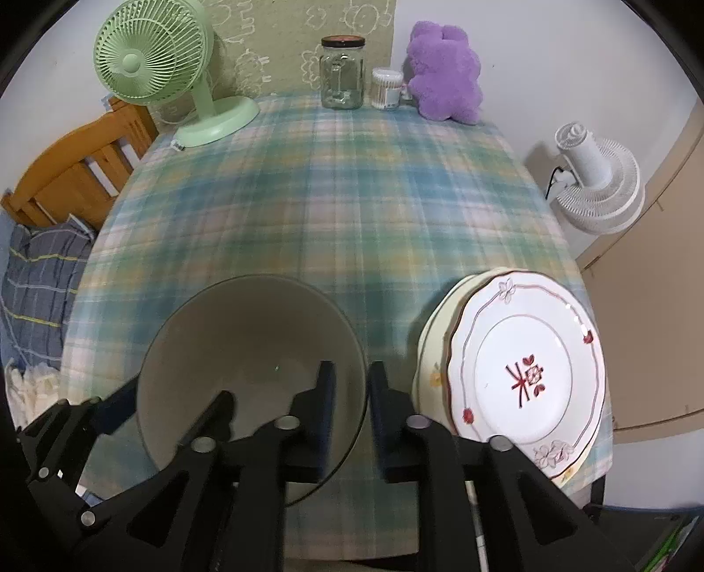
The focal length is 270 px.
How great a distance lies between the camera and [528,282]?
19.7 cm

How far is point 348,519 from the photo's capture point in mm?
166

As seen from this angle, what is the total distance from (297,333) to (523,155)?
0.802 m

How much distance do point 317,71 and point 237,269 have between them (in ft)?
1.511

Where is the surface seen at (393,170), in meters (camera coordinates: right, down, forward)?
(0.056, -0.170, 0.321)

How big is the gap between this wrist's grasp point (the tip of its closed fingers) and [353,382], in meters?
0.016

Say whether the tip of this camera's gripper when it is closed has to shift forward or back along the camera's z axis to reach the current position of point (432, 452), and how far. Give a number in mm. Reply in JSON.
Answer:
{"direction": "back", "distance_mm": 65}

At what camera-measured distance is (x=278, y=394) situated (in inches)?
6.26

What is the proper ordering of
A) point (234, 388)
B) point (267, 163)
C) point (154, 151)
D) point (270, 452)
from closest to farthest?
point (270, 452), point (234, 388), point (267, 163), point (154, 151)

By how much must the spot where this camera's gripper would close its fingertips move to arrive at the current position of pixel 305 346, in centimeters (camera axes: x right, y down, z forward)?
(-2.7, -1.1, 2.4)

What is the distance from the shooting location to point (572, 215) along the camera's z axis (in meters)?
0.472

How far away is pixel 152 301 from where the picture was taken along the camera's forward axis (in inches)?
9.44

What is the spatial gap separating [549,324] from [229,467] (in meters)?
0.264

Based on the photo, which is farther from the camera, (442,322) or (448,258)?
(448,258)

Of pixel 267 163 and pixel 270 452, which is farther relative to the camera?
pixel 267 163

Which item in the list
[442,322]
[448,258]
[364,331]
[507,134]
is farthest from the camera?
[507,134]

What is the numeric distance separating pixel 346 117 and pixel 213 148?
0.228 meters

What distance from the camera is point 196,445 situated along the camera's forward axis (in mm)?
66

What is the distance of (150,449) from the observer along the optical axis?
0.308 feet

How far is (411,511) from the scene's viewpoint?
169 mm

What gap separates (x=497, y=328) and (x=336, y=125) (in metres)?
0.376

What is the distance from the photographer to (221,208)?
292mm

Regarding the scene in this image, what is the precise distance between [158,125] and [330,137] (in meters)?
0.481

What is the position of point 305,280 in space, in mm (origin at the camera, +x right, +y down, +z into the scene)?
(-42, -20, 253)

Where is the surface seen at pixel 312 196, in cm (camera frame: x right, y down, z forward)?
(-4.4, -12.3, 29.8)

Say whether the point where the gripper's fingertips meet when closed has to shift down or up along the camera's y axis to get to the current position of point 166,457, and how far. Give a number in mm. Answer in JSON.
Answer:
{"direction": "down", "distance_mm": 43}
